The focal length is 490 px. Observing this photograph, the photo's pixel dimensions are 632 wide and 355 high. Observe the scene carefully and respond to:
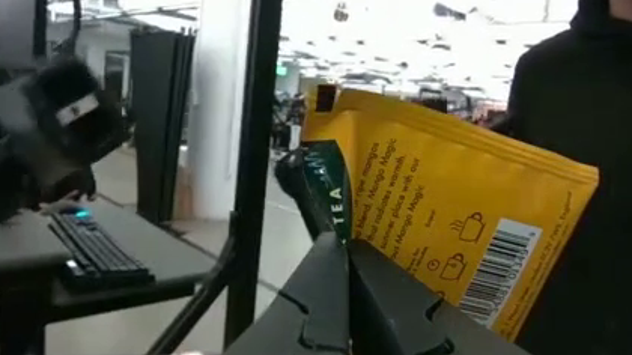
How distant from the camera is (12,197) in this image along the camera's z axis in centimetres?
29.2

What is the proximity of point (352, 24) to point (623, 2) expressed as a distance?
4.045m

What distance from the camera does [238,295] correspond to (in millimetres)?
689

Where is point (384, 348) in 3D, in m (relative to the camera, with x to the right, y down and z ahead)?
(0.010, 0.026, 0.074)

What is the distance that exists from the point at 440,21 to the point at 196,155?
2.317 meters

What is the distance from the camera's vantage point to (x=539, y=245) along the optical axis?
0.122 meters

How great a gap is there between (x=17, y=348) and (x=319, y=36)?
4.173m

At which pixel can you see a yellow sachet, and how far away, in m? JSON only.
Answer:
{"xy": [453, 236], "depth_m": 0.119}

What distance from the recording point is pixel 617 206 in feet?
1.794

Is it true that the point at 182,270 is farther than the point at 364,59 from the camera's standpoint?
No

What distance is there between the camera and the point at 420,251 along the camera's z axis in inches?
4.66

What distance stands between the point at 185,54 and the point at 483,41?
232.6 centimetres

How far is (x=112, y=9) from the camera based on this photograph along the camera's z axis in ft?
13.928

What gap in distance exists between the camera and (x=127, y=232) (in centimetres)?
119.4

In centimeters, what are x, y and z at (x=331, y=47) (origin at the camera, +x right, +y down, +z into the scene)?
(14.8, -122.6, 458.7)

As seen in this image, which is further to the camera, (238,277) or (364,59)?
(364,59)

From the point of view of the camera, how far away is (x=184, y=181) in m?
4.158
